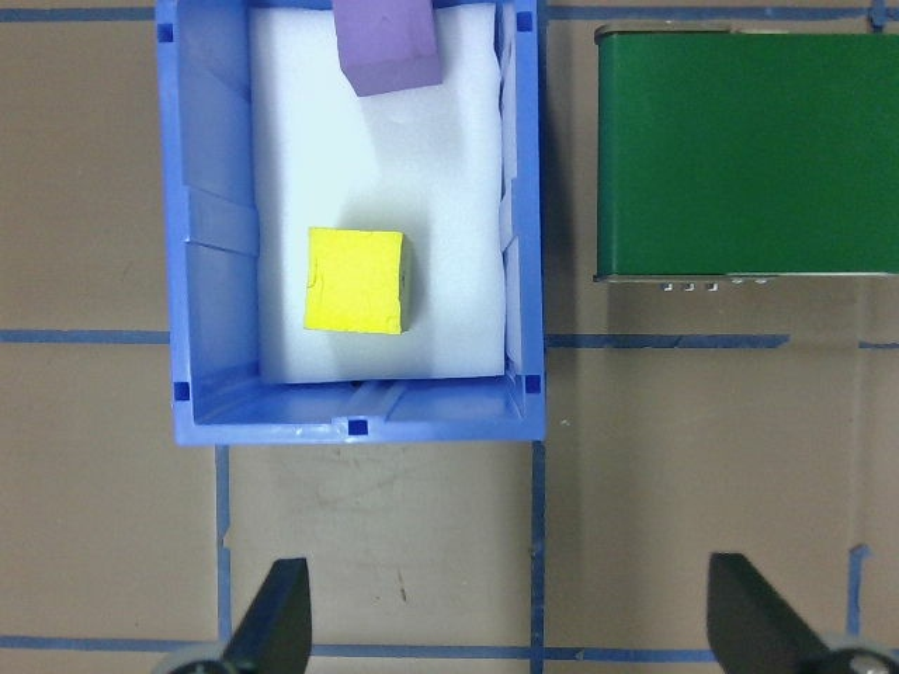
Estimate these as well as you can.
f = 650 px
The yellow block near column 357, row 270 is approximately 5.9 cm in width.
